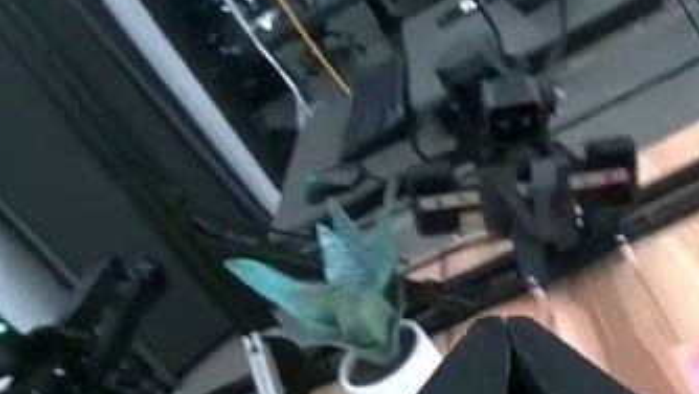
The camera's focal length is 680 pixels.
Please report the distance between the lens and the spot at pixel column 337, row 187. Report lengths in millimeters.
About 1125mm

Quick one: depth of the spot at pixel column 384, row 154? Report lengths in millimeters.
About 1175mm

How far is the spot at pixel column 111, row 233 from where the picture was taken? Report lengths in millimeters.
About 3069mm

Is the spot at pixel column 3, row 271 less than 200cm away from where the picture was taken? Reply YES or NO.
NO

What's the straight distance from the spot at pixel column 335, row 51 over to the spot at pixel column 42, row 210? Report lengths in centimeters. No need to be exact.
About 165cm

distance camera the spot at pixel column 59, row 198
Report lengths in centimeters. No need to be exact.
About 300cm

